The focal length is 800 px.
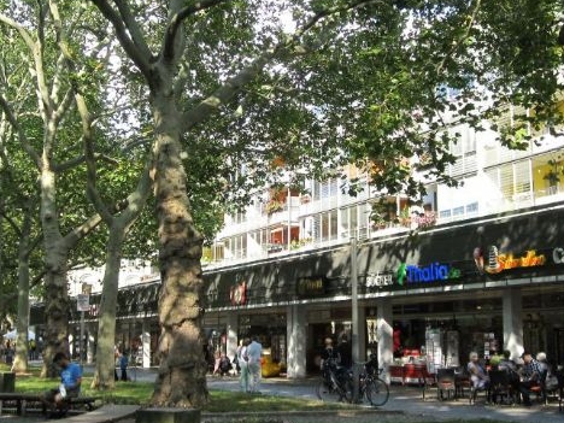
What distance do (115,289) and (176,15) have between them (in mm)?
10304

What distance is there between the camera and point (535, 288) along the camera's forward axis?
23516mm

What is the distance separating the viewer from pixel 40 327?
234 feet

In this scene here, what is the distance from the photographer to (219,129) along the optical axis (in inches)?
878

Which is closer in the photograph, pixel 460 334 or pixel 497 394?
pixel 497 394

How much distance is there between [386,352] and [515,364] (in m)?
9.58

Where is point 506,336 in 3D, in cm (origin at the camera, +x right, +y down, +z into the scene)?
(678, 377, 2414)

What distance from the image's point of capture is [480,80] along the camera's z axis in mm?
14333

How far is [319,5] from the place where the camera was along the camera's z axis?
17.8 metres

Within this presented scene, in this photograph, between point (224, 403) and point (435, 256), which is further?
point (435, 256)

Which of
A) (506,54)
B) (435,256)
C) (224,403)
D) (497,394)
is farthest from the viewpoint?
(435,256)

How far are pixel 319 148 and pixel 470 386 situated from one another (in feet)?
25.7

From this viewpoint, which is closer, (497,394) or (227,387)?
(497,394)

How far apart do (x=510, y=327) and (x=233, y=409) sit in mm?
11435

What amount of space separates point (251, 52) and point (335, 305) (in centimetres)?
1514

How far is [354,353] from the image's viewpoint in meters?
19.6

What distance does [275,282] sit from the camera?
111 ft

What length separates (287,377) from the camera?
113ft

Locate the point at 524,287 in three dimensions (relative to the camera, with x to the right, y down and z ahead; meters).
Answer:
(7.15, 2.23, 23.49)

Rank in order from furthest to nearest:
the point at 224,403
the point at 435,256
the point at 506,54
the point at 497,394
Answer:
the point at 435,256 → the point at 497,394 → the point at 224,403 → the point at 506,54

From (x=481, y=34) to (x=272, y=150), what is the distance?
10.3 meters

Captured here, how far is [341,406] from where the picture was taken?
17.6 metres

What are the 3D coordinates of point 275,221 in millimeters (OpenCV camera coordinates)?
(-354, 509, 42950)
